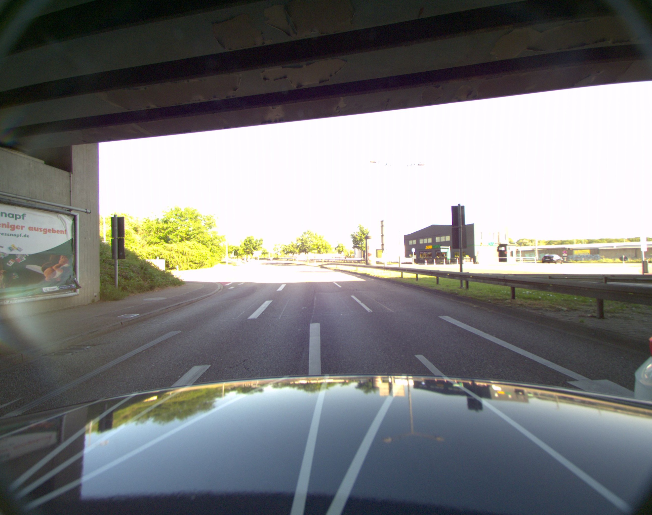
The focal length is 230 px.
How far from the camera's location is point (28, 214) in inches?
251

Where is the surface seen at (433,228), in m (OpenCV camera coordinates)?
(22.87, -6.68, 49.36)

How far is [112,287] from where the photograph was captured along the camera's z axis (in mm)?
9685

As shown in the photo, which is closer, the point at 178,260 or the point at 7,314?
the point at 7,314

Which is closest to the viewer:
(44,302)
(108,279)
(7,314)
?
(7,314)

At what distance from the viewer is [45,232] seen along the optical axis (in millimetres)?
6787

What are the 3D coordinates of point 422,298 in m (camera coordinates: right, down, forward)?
(3.79, 1.51, 9.09)

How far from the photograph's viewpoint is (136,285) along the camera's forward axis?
10.6m

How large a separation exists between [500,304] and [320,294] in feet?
22.5

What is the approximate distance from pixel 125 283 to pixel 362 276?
15420mm

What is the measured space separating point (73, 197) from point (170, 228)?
51.1 metres

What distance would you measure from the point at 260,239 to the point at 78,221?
1965 inches

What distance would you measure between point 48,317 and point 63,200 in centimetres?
366

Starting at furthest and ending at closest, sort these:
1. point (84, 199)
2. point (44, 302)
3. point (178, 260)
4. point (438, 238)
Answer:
1. point (438, 238)
2. point (178, 260)
3. point (84, 199)
4. point (44, 302)

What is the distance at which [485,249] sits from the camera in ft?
137

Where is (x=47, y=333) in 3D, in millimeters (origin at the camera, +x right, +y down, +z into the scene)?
(-6604, 1721, 5398)

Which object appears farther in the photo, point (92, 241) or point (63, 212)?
point (92, 241)

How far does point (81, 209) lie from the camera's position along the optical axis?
7.88 m

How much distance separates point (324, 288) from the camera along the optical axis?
13039 mm

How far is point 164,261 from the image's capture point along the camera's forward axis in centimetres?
4058

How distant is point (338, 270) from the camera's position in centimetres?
3107

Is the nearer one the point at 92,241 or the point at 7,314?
the point at 7,314

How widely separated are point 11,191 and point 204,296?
6906mm
